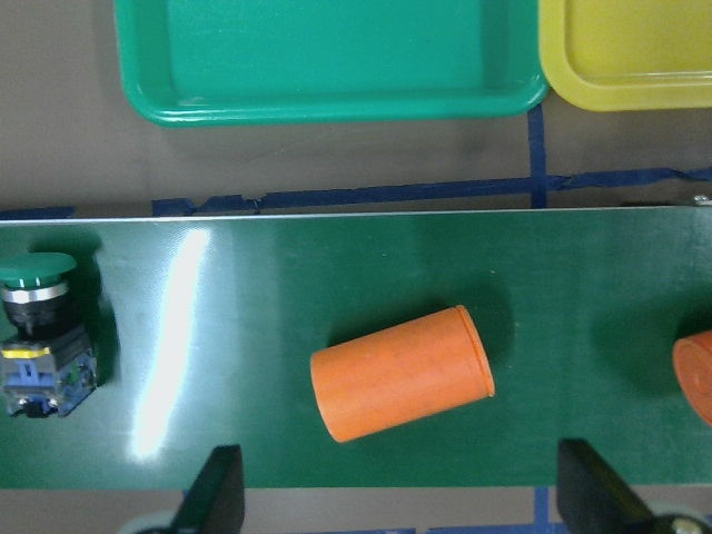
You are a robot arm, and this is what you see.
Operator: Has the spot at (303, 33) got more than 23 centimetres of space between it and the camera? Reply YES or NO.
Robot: YES
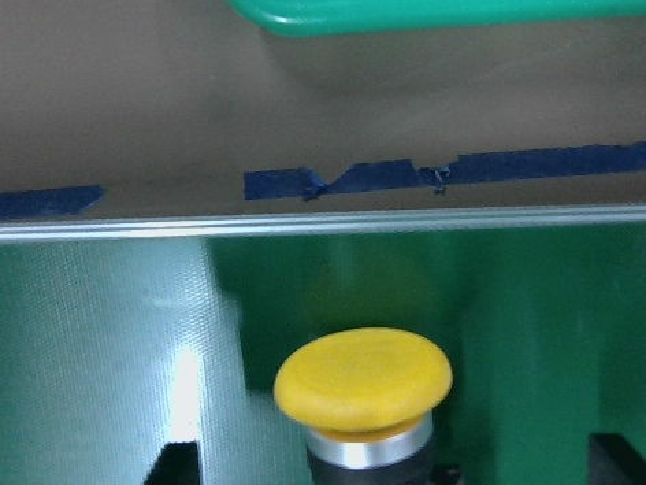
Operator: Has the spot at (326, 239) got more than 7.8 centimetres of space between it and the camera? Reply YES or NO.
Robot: YES
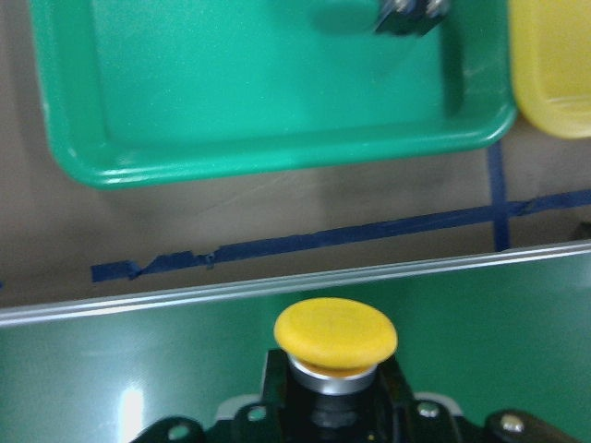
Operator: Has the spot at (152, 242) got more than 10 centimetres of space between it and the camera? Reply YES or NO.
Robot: YES
